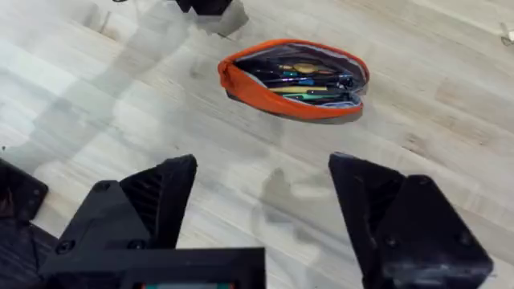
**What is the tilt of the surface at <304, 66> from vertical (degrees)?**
74

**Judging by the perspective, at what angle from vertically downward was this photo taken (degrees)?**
8

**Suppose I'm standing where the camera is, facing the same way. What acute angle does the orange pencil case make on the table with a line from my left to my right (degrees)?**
13

